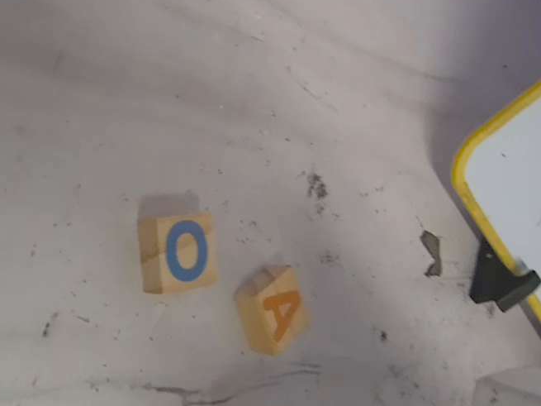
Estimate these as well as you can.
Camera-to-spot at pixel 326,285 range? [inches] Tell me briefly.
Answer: Approximately 12.8 in.
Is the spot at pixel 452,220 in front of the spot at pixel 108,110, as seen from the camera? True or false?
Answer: False
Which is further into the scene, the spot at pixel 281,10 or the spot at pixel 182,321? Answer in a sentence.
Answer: That's the spot at pixel 281,10.
